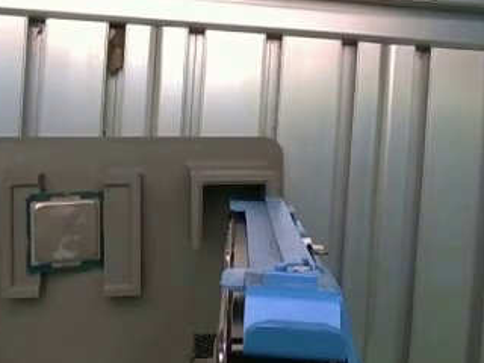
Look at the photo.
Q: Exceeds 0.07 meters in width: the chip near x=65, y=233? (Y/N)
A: N.
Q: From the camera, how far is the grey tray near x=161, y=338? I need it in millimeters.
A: Roughly 295 millimeters from the viewpoint.
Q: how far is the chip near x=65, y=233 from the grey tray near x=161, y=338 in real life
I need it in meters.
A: Roughly 0.070 meters in a straight line.
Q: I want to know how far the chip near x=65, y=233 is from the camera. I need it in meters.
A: 0.283 meters or so.
